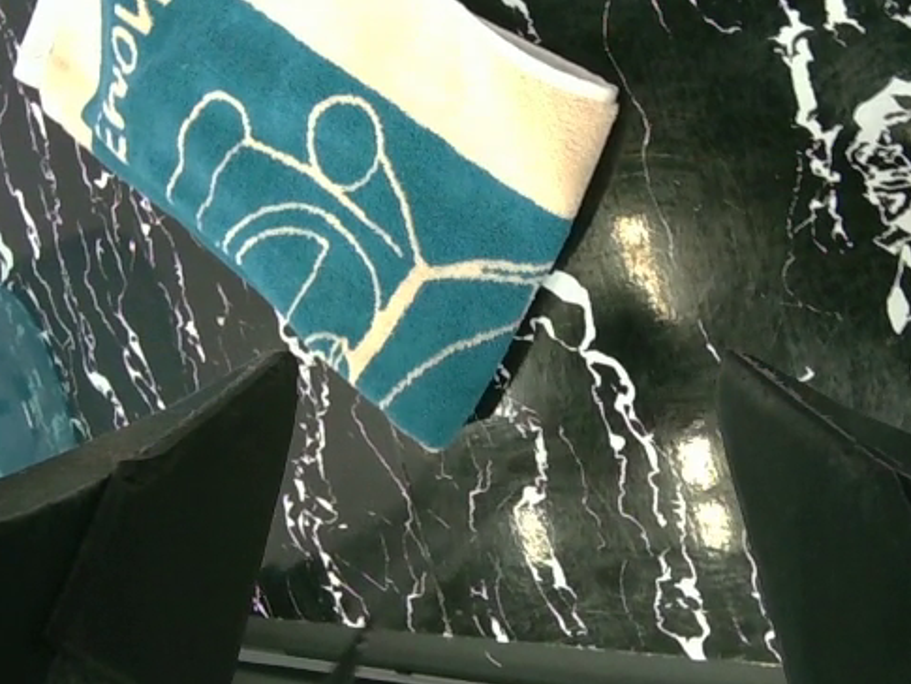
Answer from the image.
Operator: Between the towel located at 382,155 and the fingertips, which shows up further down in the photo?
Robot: In the photo, the fingertips appear further down.
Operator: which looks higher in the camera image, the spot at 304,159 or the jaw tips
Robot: The spot at 304,159 is higher in the camera image.
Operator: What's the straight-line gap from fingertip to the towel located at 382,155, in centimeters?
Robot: About 20.0 centimeters from the towel located at 382,155.
